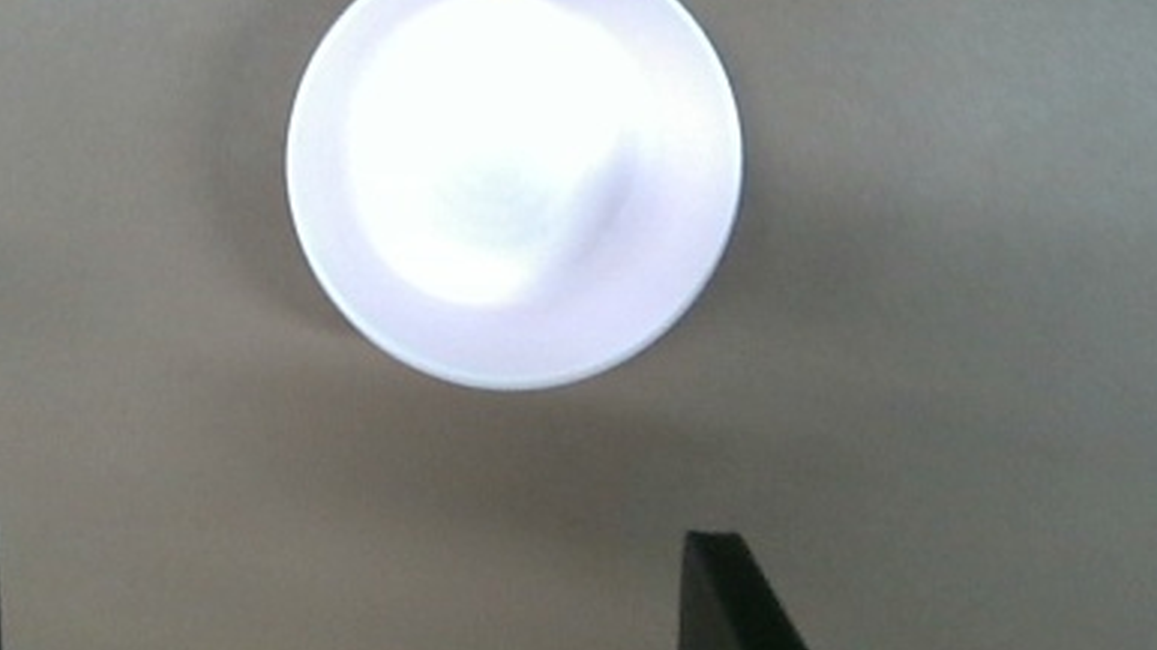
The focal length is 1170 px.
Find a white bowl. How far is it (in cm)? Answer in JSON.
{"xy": [514, 148], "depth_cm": 34.1}
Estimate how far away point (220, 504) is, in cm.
35.8
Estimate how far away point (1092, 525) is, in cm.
37.1
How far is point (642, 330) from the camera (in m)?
0.322
